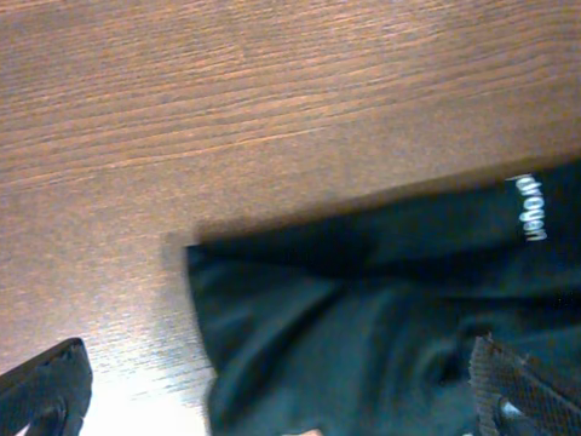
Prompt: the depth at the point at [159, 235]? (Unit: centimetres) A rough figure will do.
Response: 26 centimetres

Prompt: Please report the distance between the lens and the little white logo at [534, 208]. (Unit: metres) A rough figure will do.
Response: 0.27 metres

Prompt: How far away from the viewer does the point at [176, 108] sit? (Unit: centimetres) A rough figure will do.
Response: 25 centimetres

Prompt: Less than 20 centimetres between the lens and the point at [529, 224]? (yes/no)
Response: No

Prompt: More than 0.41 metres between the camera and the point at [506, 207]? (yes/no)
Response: No

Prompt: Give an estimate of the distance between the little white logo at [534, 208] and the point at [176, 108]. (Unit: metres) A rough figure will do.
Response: 0.25 metres

